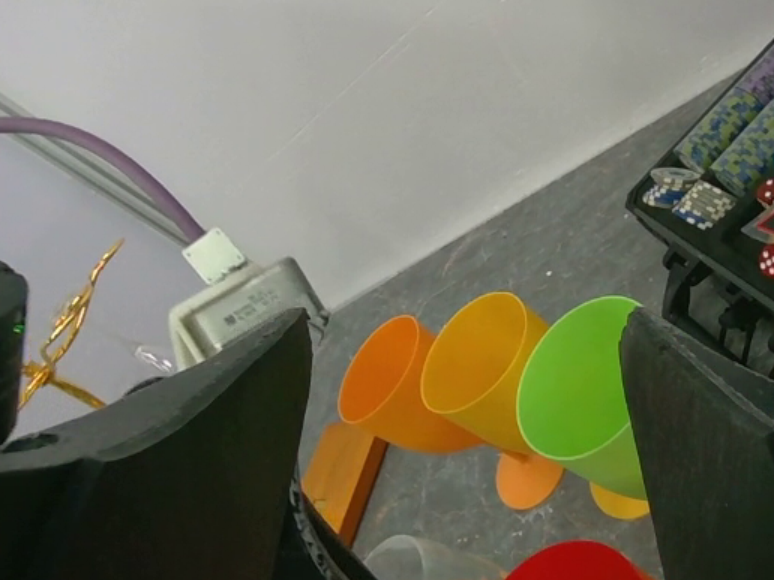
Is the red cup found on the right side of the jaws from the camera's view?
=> yes
